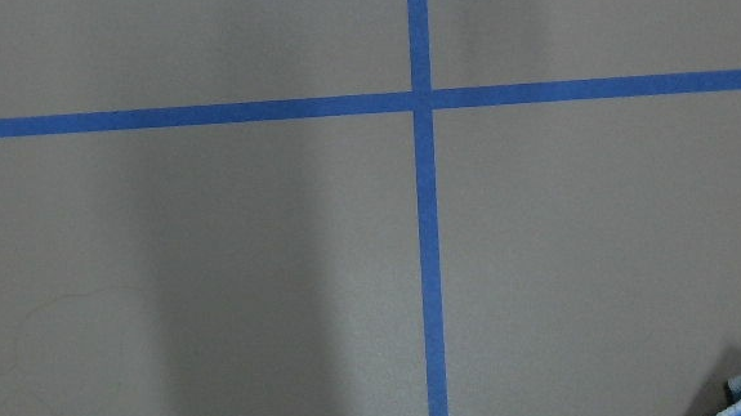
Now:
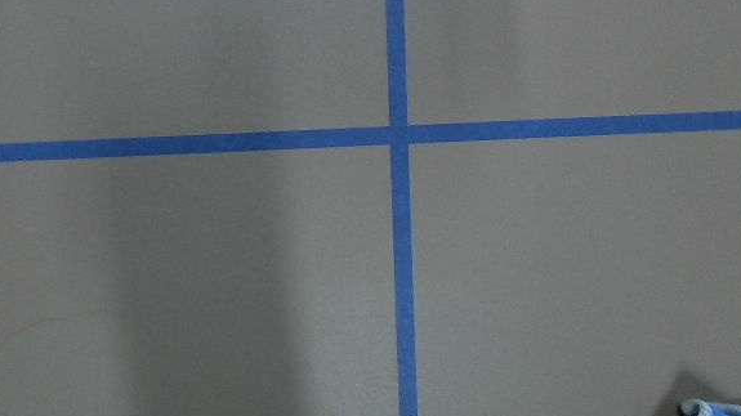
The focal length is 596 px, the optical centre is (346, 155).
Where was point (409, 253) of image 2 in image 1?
[434, 223]
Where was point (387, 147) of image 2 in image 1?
[409, 113]
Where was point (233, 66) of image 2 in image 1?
[251, 33]
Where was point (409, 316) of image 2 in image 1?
[435, 289]
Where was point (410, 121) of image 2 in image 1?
[433, 86]
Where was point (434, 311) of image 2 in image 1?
[462, 283]
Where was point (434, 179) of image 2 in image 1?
[460, 146]
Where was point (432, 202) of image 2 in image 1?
[458, 170]
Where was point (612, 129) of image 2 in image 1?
[649, 89]
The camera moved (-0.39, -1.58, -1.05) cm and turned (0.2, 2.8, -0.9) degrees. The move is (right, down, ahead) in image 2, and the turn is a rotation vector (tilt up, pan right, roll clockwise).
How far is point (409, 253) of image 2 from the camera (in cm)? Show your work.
In image 1: (434, 223)
Lens distortion: small
With the camera's turn undone = (434, 223) rotated by (-0.2, -2.8, 0.9) degrees = (403, 226)
Parallax in y = 226 - 253 = -27 px
Pixels from centre = 226 - 155 = 71 px
Depth = (focal length · move down - pixels from centre · move ahead) / parallax = (596 · (-1.58) - 71 · (-1.05)) / (-27) = (-941.68 - (-74.55)) / (-27) = -867.13 / (-27) = 32.1 cm
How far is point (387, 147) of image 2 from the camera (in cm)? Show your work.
In image 1: (409, 113)
Lens distortion: small
With the camera's turn undone = (409, 113) rotated by (-0.2, -2.8, 0.9) degrees = (380, 116)
Parallax in y = 116 - 147 = -31 px
Pixels from centre = 116 - 155 = -39 px
Depth = (focal length · move down - pixels from centre · move ahead) / parallax = (596 · (-1.58) - (-39) · (-1.05)) / (-31) = (-941.68 - 40.95) / (-31) = -982.63 / (-31) = 31.7 cm
